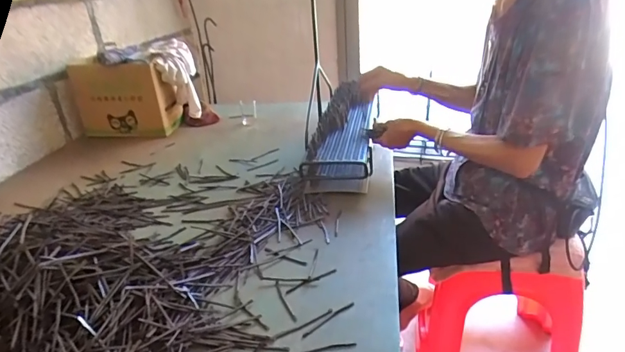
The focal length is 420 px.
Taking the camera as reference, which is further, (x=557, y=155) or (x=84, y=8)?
(x=84, y=8)

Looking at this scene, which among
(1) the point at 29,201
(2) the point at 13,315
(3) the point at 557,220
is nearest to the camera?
(2) the point at 13,315

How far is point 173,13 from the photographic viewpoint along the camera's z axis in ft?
7.26

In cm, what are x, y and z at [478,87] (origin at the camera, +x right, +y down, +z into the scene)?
(40.0, -21.3, 102.4)

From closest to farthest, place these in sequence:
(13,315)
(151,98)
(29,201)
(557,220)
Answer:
(13,315), (557,220), (29,201), (151,98)

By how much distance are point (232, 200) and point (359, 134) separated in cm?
34.1

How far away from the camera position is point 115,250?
70.2 centimetres

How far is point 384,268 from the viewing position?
28.49 inches

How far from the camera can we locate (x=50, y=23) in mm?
1372

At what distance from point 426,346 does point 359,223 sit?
1.733ft

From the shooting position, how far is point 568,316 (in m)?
0.98

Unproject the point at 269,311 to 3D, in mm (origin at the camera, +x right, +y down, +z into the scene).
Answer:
(-66, 207, 650)

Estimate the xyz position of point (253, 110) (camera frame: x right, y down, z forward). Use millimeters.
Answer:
(-209, -234, 1512)

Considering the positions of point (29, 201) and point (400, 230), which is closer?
point (400, 230)

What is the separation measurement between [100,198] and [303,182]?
0.49m

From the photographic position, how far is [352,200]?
95.5 cm

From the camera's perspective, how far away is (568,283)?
0.94m

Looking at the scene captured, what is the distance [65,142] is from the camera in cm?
142.3

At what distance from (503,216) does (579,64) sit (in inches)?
12.79

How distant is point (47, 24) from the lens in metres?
1.36

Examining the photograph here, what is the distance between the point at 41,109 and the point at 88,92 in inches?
5.73

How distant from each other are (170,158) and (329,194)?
0.60 meters
